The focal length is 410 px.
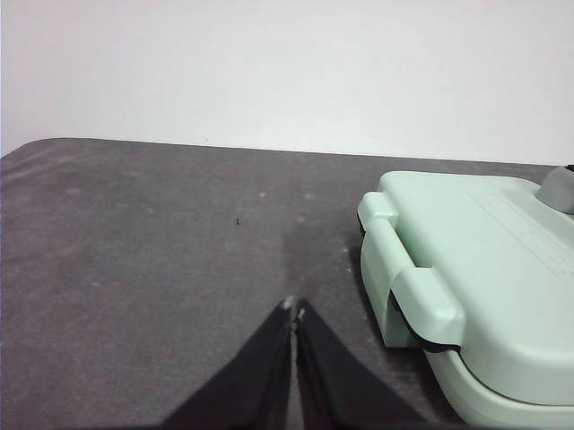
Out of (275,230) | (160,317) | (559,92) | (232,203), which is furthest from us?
(559,92)

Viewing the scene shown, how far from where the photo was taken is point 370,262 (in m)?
0.333

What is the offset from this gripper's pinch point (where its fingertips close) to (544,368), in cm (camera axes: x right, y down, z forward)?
(11.9, 4.4, 7.3)

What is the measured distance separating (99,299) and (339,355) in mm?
298

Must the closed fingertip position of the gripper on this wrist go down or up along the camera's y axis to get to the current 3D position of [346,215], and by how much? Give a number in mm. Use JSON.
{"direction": "up", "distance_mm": 29}

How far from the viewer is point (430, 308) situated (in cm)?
23.5

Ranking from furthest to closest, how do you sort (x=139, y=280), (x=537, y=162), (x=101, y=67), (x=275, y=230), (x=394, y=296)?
(x=537, y=162), (x=101, y=67), (x=275, y=230), (x=139, y=280), (x=394, y=296)

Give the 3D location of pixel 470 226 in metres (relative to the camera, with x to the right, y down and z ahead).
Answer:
(0.133, 0.008, 0.309)

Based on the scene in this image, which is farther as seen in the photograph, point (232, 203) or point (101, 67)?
point (101, 67)

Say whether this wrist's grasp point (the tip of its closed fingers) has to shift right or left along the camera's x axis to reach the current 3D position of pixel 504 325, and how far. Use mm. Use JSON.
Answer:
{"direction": "right", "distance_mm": 108}

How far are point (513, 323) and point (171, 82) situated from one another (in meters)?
0.608

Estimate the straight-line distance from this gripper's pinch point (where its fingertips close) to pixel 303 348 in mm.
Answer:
26

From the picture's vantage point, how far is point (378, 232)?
1.072ft

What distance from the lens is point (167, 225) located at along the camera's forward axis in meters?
0.448

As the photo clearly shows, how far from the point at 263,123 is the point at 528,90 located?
466 millimetres

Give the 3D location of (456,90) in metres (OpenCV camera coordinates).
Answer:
(0.279, -0.216, 0.704)

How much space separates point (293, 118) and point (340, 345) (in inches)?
25.24

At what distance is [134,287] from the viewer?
13.73 inches

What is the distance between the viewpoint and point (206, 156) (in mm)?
662

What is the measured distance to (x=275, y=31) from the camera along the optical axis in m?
0.639

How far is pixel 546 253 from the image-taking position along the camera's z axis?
280mm

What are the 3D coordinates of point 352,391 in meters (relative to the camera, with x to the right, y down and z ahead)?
(0.011, 0.032, 0.074)

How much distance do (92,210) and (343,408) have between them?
0.461m

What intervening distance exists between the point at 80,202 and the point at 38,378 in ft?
0.860

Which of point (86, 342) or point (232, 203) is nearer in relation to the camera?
point (86, 342)

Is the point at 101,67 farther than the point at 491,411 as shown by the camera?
Yes

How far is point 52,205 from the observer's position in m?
0.467
